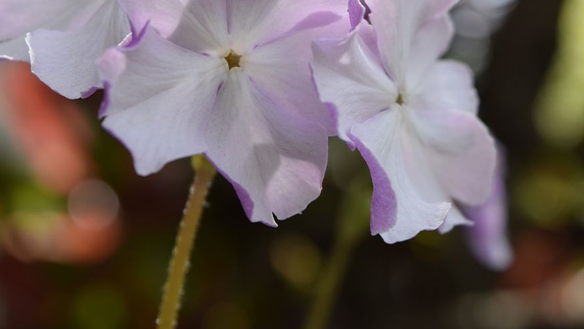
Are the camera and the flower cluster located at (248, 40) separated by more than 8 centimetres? yes
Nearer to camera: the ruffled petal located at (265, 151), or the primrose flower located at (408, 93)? The ruffled petal is nearer the lens.
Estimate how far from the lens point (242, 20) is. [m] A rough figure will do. About 0.15 metres.
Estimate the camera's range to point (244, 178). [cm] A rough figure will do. I'd estimate 14 centimetres.
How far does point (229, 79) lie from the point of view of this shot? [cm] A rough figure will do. The camera is 15 centimetres from point (229, 79).
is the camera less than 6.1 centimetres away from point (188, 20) no
